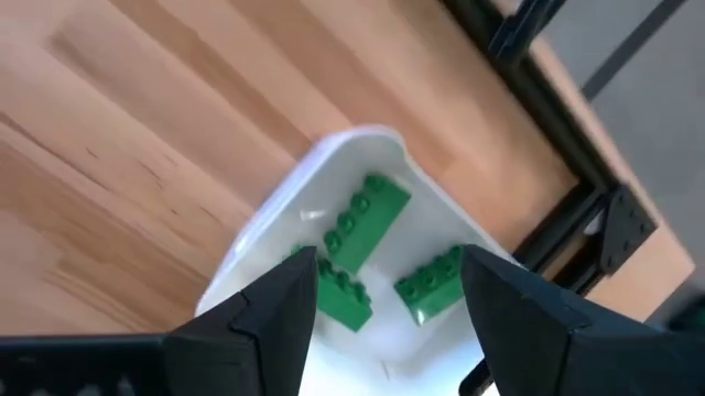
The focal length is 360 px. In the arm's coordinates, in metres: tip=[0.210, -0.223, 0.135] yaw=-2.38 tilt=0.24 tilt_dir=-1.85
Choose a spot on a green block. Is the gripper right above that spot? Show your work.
Green block: at (378, 202)
Going straight down, the gripper lands at: (330, 177)
Error right in the image ≈ 0.026 m
Error up in the image ≈ -0.012 m
Image right, in the arm's axes = (cos(yaw), sin(yaw)) = (cos(-2.38), sin(-2.38)) = (-0.724, -0.690)
Image up, in the arm's axes = (-sin(yaw), cos(yaw)) = (0.690, -0.724)
Move = error right * image right + error up * image up = 0.026 * (-0.724, -0.690) + (-0.012) * (0.690, -0.724) = (-0.027, -0.009) m
Goal = tip + move = (0.210, -0.223) + (-0.027, -0.009) = (0.183, -0.232) m
Length of the move = sqrt((-0.027)^2 + (-0.009)^2) = 0.028 m
Lined up (within 0.02 m)? 0.028 >= 0.02, so no
